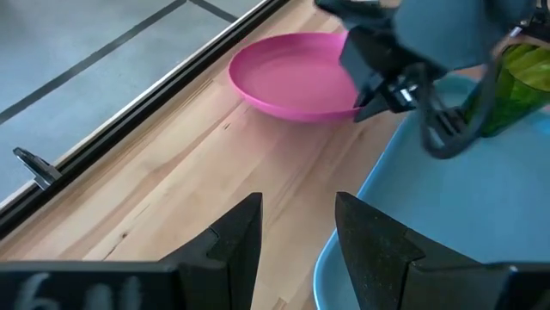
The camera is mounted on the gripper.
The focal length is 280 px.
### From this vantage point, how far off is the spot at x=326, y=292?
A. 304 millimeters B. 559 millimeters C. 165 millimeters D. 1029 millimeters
A. 304 millimeters

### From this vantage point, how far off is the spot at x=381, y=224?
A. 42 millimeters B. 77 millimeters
B. 77 millimeters

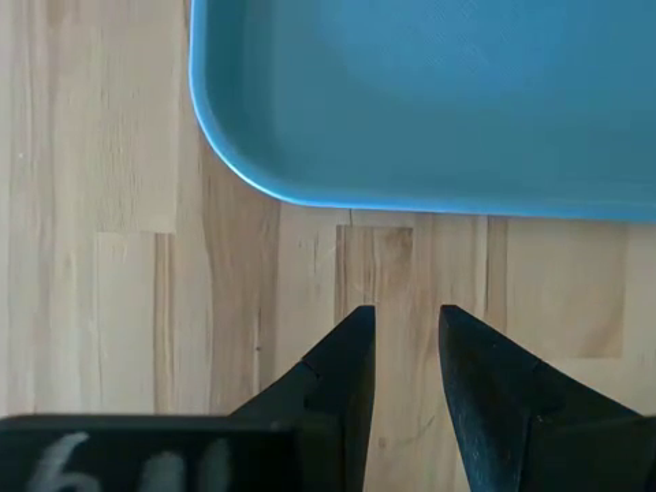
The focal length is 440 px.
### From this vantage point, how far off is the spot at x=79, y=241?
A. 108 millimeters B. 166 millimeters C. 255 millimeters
C. 255 millimeters

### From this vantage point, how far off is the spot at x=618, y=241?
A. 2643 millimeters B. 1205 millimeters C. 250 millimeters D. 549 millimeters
C. 250 millimeters

